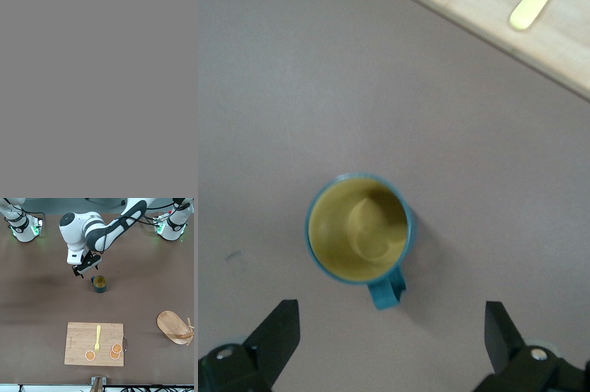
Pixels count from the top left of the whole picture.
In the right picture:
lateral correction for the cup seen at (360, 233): left
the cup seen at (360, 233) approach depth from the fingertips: 17.0 cm
